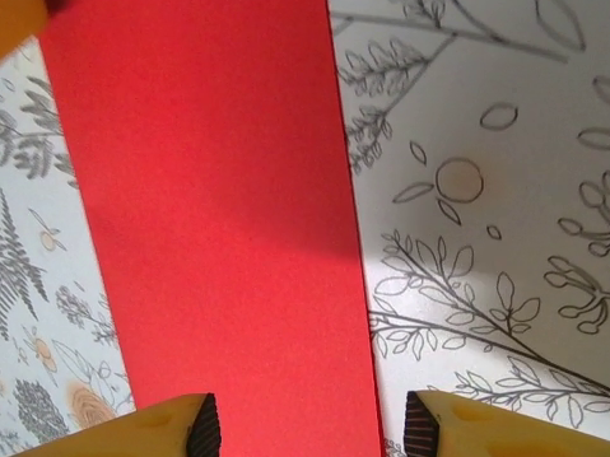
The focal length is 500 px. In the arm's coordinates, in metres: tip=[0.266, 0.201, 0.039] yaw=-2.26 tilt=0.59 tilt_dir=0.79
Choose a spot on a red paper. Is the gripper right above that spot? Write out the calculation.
Red paper: pixel (189, 54)
Going straight down, the gripper lands at: (383, 334)
Offset right in the image ≈ -0.052 m
Offset up in the image ≈ 0.062 m
Image right, in the arm's axes = (cos(yaw), sin(yaw)) = (cos(-2.26), sin(-2.26)) = (-0.636, -0.772)
Image up, in the arm's axes = (-sin(yaw), cos(yaw)) = (0.772, -0.636)
Move = offset right · image right + offset up · image up = -0.052 · (-0.636, -0.772) + 0.062 · (0.772, -0.636) = (0.081, 0.001) m
Target = tip + move = (0.266, 0.201) + (0.081, 0.001) = (0.347, 0.202) m
Distance to move = √(0.081² + 0.001²) = 0.081 m
Lined up (within 0.02 m)? 0.081 ≥ 0.02, so no
